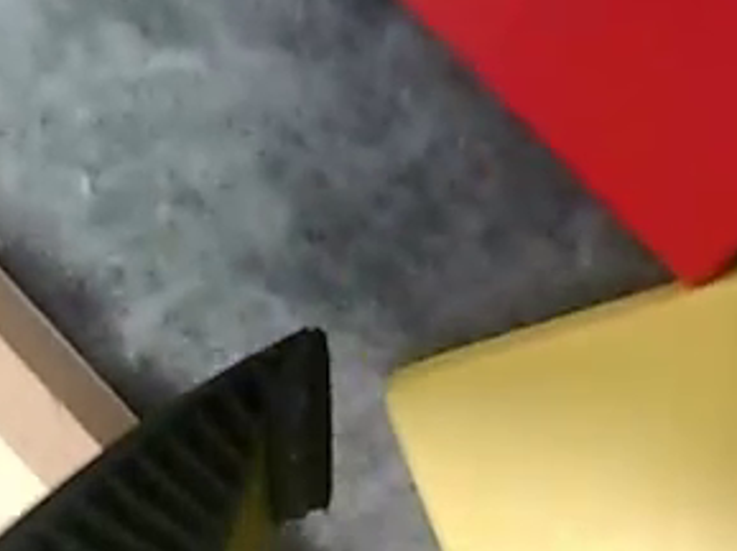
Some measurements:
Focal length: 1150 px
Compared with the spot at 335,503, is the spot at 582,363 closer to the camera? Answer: yes
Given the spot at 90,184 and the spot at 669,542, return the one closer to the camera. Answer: spot at 669,542
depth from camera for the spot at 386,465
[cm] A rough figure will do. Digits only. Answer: 13
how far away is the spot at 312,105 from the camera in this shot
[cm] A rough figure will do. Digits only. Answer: 12
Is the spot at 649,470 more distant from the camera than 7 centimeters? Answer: yes
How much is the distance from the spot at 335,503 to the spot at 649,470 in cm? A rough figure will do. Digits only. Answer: 4
